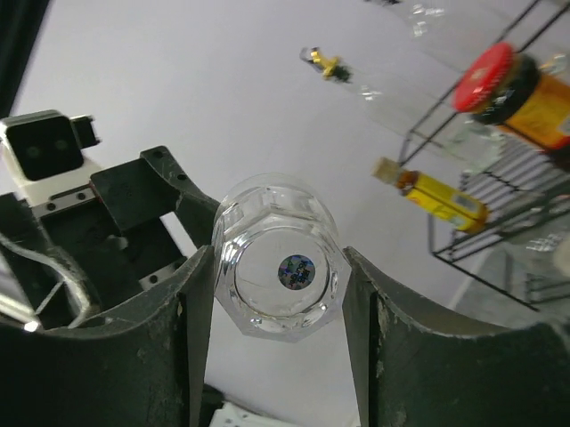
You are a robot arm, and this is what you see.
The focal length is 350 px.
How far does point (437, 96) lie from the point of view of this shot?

Approximately 65.2 centimetres

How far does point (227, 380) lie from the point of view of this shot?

Approximately 76.8 centimetres

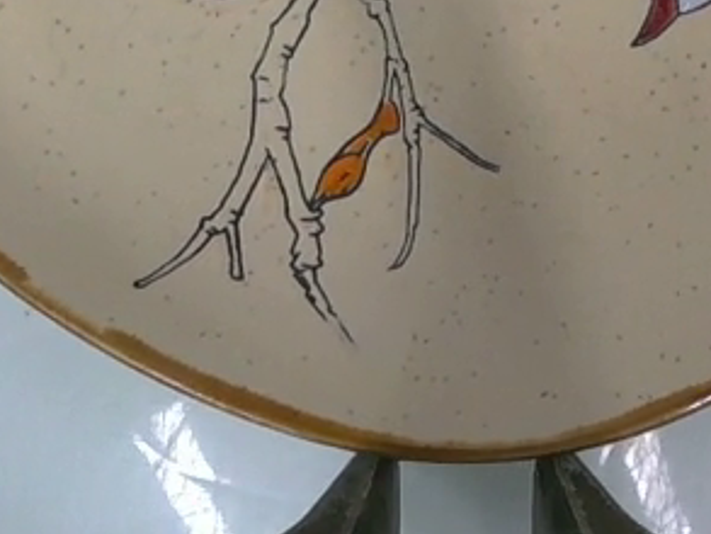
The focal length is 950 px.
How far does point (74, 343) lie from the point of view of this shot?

Approximately 16.3 centimetres

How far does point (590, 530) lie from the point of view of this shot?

Approximately 10.1 centimetres

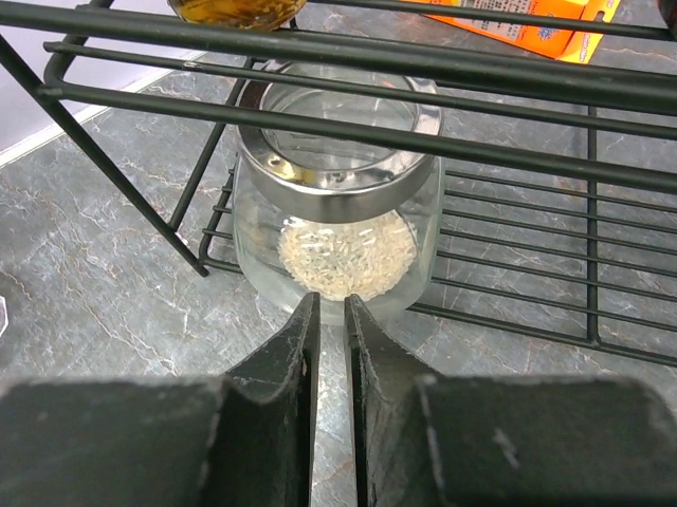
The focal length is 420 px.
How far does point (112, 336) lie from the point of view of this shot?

Approximately 23.5 centimetres

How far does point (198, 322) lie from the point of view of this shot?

Approximately 23.5 centimetres

